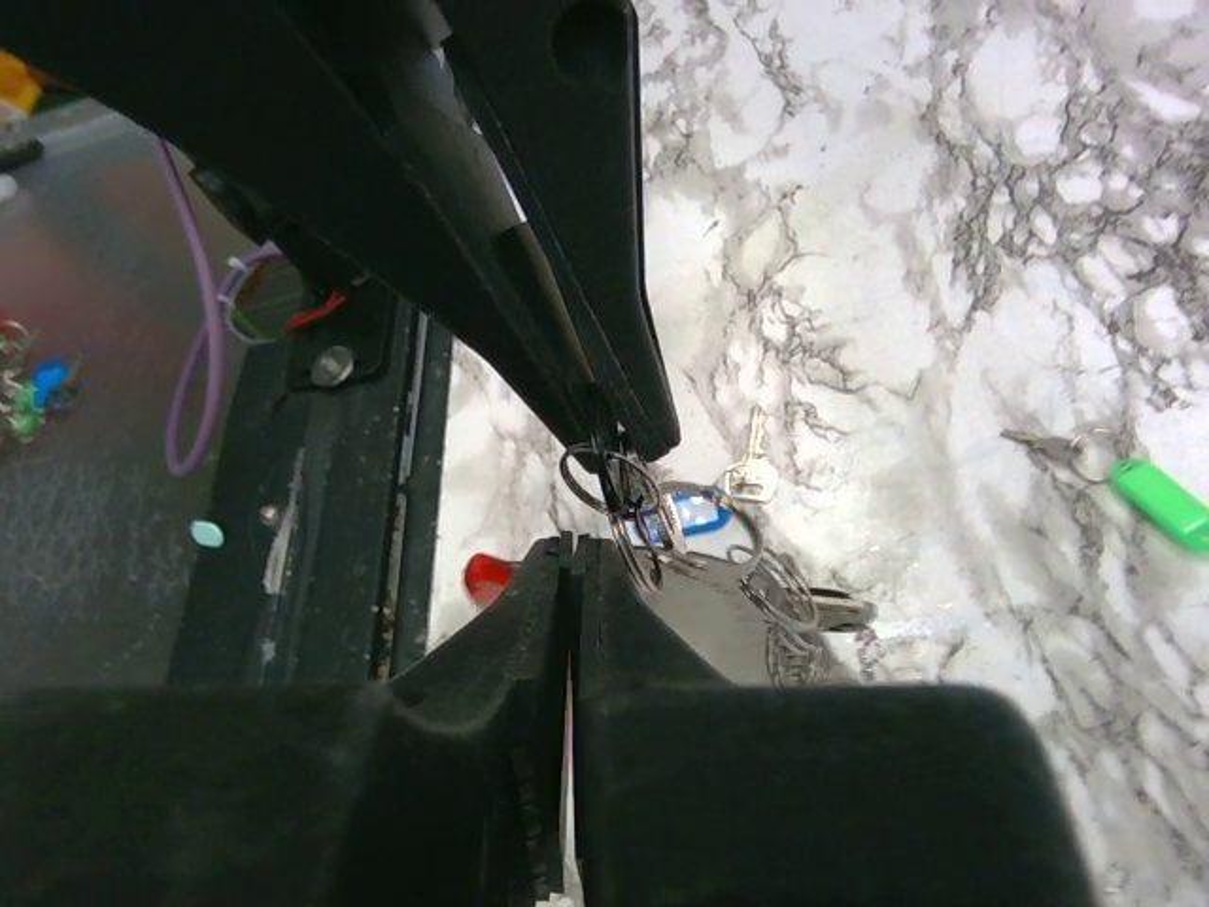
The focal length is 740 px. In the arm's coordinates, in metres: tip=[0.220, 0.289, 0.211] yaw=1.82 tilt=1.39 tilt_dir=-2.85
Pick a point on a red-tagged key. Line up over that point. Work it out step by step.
Red-tagged key: at (484, 577)
Where the gripper would land: (581, 556)
Offset right in the image ≈ -0.107 m
Offset up in the image ≈ 0.075 m (measured in the arm's xy plane; from this camera angle, the point appears below the landing spot)
Image right, in the arm's axes = (cos(yaw), sin(yaw)) = (cos(1.82), sin(1.82)) = (-0.247, 0.969)
Image up, in the arm's axes = (-sin(yaw), cos(yaw)) = (-0.969, -0.247)
Move = offset right × image right + offset up × image up = -0.107 × (-0.247, 0.969) + 0.075 × (-0.969, -0.247) = (-0.046, -0.122) m
Goal = tip + move = (0.220, 0.289) + (-0.046, -0.122) = (0.174, 0.167) m
Distance to move = √((-0.046)² + (-0.122)²) = 0.130 m
Already lined up (within 0.02 m)? 0.130 ≥ 0.02, so no
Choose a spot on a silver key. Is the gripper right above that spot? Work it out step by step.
Silver key: at (749, 480)
Where the gripper would land: (581, 556)
Offset right in the image ≈ 0.028 m
Offset up in the image ≈ 0.113 m
Image right, in the arm's axes = (cos(yaw), sin(yaw)) = (cos(1.82), sin(1.82)) = (-0.247, 0.969)
Image up, in the arm's axes = (-sin(yaw), cos(yaw)) = (-0.969, -0.247)
Move = offset right × image right + offset up × image up = 0.028 × (-0.247, 0.969) + 0.113 × (-0.969, -0.247) = (-0.116, -0.001) m
Goal = tip + move = (0.220, 0.289) + (-0.116, -0.001) = (0.104, 0.288) m
Distance to move = √((-0.116)² + (-0.001)²) = 0.116 m
Lined up (within 0.02 m)? 0.116 ≥ 0.02, so no
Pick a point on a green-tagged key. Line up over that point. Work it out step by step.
Green-tagged key: at (1174, 509)
Where the gripper would land: (581, 556)
Offset right in the image ≈ 0.197 m
Offset up in the image ≈ 0.071 m
Image right, in the arm's axes = (cos(yaw), sin(yaw)) = (cos(1.82), sin(1.82)) = (-0.247, 0.969)
Image up, in the arm's axes = (-sin(yaw), cos(yaw)) = (-0.969, -0.247)
Move = offset right × image right + offset up × image up = 0.197 × (-0.247, 0.969) + 0.071 × (-0.969, -0.247) = (-0.117, 0.173) m
Goal = tip + move = (0.220, 0.289) + (-0.117, 0.173) = (0.103, 0.462) m
Distance to move = √((-0.117)² + 0.173²) = 0.209 m
Already lined up (within 0.02 m)? 0.209 ≥ 0.02, so no
